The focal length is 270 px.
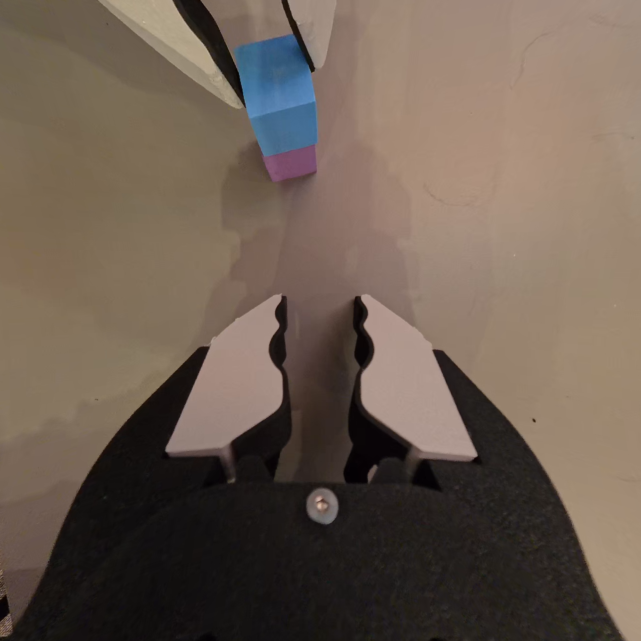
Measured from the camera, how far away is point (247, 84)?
0.096m

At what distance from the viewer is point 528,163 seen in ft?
0.463

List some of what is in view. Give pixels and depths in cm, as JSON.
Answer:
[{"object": "blue cube", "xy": [277, 86], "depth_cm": 9.6}, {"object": "table", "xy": [485, 208], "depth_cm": 14.3}, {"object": "purple cube", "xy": [291, 166], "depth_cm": 13.3}]

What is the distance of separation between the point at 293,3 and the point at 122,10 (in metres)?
0.047

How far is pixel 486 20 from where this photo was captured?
140 millimetres

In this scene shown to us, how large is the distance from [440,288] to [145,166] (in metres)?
0.175

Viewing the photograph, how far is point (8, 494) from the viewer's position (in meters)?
0.155

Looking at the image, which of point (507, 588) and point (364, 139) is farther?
point (364, 139)

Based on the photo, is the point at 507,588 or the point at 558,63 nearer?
the point at 507,588

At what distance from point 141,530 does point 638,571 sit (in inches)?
9.60

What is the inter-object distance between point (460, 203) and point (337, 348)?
10.2 cm

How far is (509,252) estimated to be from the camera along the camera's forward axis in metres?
0.143

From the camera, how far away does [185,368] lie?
0.273 feet

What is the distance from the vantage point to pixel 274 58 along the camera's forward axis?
9.6 cm

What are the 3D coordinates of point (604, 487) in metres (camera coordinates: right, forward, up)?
(0.152, 0.144, -0.089)

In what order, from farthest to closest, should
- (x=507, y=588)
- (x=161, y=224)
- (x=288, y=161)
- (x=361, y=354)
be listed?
1. (x=161, y=224)
2. (x=288, y=161)
3. (x=361, y=354)
4. (x=507, y=588)

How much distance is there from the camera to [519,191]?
14.2 cm

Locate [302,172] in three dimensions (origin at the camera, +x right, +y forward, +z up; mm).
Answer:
(-10, 141, 78)
